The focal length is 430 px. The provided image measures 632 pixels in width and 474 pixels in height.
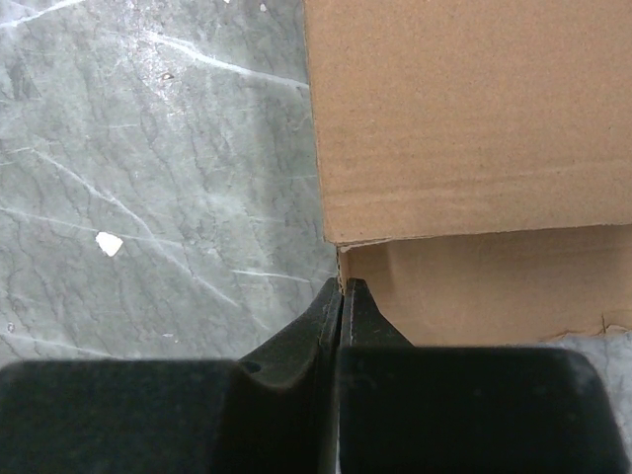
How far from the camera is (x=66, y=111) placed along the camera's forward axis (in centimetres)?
17.1

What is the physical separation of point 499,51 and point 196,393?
103mm

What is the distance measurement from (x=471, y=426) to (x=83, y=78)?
0.185 m

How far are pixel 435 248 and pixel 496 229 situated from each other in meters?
0.065

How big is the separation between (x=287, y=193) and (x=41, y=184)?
94mm

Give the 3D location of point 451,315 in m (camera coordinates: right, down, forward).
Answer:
(0.057, 0.033, 0.175)

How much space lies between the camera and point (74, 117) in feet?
0.563

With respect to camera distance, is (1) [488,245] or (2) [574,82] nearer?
(2) [574,82]

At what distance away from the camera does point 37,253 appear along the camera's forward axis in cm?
18.2

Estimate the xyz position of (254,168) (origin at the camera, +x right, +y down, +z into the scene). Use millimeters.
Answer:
(-24, -27, 172)

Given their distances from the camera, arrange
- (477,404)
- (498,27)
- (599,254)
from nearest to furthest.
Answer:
1. (477,404)
2. (498,27)
3. (599,254)

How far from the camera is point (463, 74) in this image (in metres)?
0.102

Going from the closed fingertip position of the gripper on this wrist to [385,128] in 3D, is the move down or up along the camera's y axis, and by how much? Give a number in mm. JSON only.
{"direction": "up", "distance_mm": 45}

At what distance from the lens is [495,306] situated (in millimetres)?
173

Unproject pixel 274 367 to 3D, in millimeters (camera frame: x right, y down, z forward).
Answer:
(-7, 22, 74)

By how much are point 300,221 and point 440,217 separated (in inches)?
3.03

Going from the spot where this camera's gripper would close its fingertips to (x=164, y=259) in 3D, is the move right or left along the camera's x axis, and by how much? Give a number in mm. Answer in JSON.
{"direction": "left", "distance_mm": 72}

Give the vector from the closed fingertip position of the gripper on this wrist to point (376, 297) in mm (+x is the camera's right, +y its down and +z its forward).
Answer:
(14, 7, 27)

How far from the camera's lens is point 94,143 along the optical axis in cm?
17.3

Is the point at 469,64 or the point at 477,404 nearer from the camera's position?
the point at 477,404

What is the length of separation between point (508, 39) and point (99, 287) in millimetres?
172

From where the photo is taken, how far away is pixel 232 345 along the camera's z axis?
0.185 m

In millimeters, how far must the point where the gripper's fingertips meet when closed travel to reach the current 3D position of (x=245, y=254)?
50

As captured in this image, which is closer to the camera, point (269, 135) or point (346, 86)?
point (346, 86)

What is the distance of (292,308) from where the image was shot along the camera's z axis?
0.181 meters

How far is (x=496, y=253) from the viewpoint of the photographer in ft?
0.553

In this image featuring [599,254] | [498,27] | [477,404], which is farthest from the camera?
[599,254]
